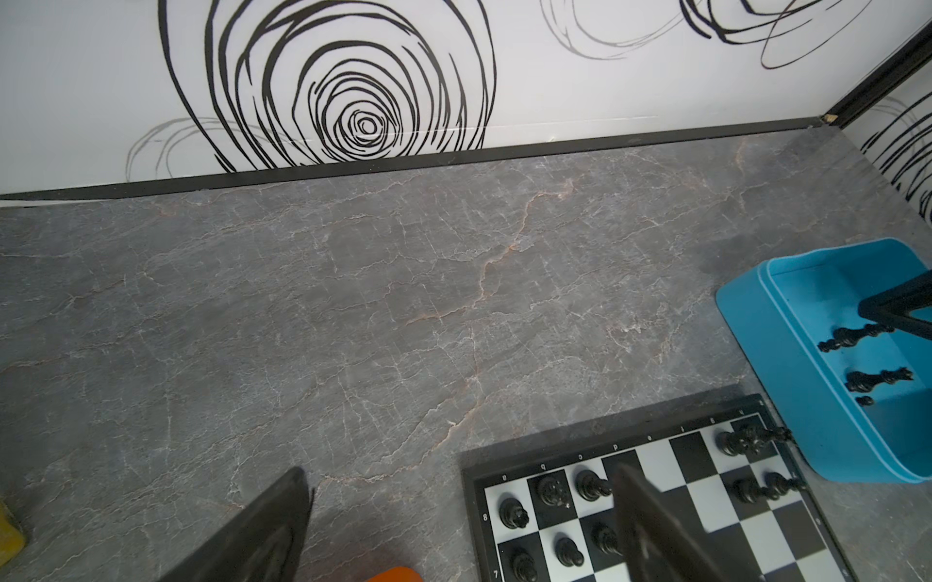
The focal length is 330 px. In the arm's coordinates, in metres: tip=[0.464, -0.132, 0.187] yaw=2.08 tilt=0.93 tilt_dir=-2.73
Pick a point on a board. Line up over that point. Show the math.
Board: pixel (778, 536)
Where the gripper would land: (431, 476)
Error right in the image ≈ 0.267 m
Error up in the image ≈ -0.043 m
Image right, in the arm's axes = (cos(yaw), sin(yaw)) = (cos(2.08), sin(2.08)) = (-0.487, 0.873)
Image up, in the arm's axes = (-sin(yaw), cos(yaw)) = (-0.873, -0.487)
Move = error right × image right + error up × image up = 0.267 × (-0.487, 0.873) + (-0.043) × (-0.873, -0.487) = (-0.092, 0.254) m
New position = tip + move = (0.464, -0.132) + (-0.092, 0.254) = (0.372, 0.122) m
Length of the move = √((-0.092)² + 0.254²) = 0.270 m
Lined up before moving (within 0.02 m)? 0.270 ≥ 0.02, so no
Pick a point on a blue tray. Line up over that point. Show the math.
Blue tray: pixel (784, 306)
Where the gripper would land: (431, 476)
Error right in the image ≈ 0.303 m
Error up in the image ≈ 0.120 m
Image right, in the arm's axes = (cos(yaw), sin(yaw)) = (cos(2.08), sin(2.08)) = (-0.487, 0.873)
Image up, in the arm's axes = (-sin(yaw), cos(yaw)) = (-0.873, -0.487)
Move = error right × image right + error up × image up = 0.303 × (-0.487, 0.873) + 0.120 × (-0.873, -0.487) = (-0.252, 0.206) m
New position = tip + move = (0.464, -0.132) + (-0.252, 0.206) = (0.212, 0.074) m
Length of the move = √((-0.252)² + 0.206²) = 0.325 m
Lined up before moving (within 0.02 m)? 0.325 ≥ 0.02, so no
